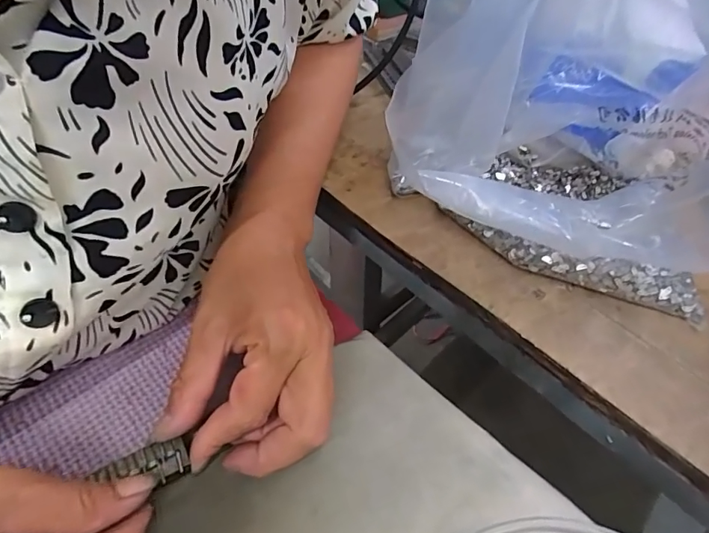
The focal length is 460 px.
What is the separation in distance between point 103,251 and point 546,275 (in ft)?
0.805

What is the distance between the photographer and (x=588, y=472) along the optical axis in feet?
1.016

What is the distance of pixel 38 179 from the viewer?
6.50 inches

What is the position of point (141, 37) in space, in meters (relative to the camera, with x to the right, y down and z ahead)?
(-0.072, -0.078, 0.155)

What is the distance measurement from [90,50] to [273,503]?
199 millimetres

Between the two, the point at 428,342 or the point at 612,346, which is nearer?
the point at 612,346

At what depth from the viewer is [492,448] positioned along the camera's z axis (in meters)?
0.255

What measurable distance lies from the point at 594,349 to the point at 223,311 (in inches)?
7.95

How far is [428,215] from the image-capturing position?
12.81 inches

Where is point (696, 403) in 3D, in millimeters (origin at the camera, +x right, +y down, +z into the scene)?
(185, 73, 246)

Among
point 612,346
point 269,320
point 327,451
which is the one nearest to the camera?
point 269,320

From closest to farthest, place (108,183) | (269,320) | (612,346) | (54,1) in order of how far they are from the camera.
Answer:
(54,1), (108,183), (269,320), (612,346)

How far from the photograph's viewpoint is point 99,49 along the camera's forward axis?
153 mm

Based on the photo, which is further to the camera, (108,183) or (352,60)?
(352,60)

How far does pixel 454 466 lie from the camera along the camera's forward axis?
0.798ft

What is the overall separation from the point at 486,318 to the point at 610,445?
0.368 feet

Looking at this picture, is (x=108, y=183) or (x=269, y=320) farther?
(x=269, y=320)

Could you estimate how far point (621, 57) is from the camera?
11.59 inches

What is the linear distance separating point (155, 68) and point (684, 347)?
31.1 cm

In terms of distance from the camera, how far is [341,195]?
13.12 inches

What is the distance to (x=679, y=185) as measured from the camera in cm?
28.9

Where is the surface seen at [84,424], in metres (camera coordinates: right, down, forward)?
(-0.133, 0.077, 0.247)

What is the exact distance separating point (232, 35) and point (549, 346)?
0.734ft
